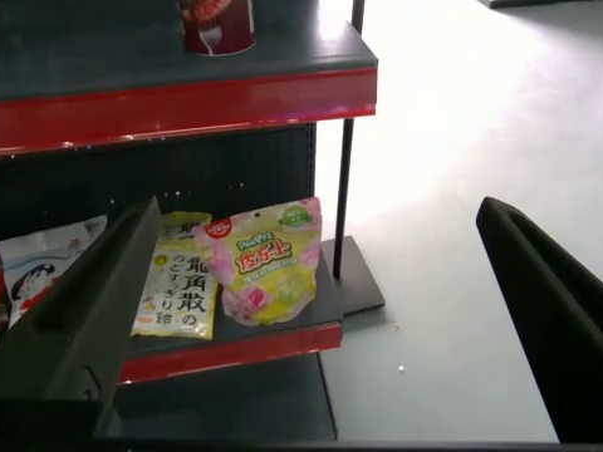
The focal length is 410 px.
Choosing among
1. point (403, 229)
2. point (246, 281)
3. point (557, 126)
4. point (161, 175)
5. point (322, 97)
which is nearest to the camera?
point (322, 97)

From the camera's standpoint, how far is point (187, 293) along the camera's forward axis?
658 mm

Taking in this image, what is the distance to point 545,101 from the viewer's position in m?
2.03

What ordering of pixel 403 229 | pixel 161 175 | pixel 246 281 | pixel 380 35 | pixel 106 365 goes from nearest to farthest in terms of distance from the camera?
pixel 106 365 → pixel 246 281 → pixel 161 175 → pixel 403 229 → pixel 380 35

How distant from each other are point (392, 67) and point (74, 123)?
213.4 cm

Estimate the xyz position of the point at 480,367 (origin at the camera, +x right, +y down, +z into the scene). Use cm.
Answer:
(46.9, 37.2, 110.4)

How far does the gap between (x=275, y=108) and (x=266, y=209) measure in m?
0.20

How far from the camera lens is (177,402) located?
953 millimetres

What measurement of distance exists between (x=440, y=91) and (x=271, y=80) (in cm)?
192.5

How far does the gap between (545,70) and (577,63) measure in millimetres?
247

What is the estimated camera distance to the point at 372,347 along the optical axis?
1.13 meters

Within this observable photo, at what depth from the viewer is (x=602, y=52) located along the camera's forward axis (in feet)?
7.94

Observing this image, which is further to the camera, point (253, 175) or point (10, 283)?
point (253, 175)

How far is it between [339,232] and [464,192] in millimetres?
658

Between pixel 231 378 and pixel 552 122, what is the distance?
1.80m

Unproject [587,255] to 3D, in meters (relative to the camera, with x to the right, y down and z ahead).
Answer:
(0.947, 0.098, 1.409)

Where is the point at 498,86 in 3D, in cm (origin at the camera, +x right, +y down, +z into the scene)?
(97.7, -69.8, 209.7)

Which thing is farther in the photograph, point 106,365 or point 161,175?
point 161,175

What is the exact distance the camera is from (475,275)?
131.0 cm

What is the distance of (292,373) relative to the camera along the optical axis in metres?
0.99

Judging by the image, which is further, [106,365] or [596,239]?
[596,239]

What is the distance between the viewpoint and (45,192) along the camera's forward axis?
2.363 ft

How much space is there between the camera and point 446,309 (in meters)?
1.22
